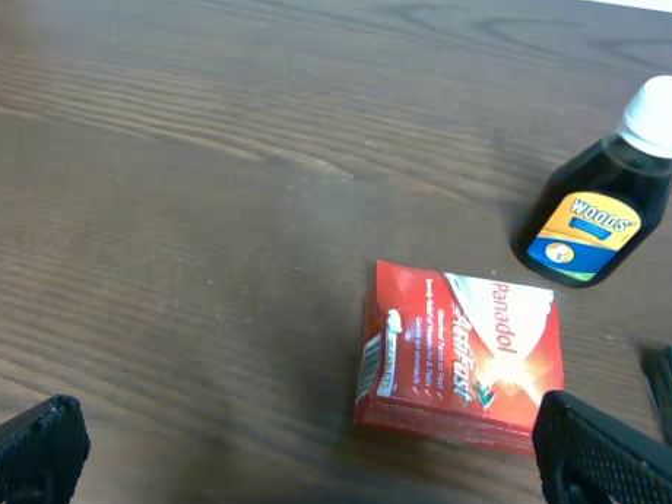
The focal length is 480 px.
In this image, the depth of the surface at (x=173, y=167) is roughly 30.1 centimeters.
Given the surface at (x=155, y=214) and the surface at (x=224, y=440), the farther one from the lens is the surface at (x=155, y=214).
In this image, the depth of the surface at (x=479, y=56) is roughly 42.4 centimeters.
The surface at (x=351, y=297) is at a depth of 25.4 centimeters.
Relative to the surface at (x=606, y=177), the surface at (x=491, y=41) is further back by 22.1 centimeters.
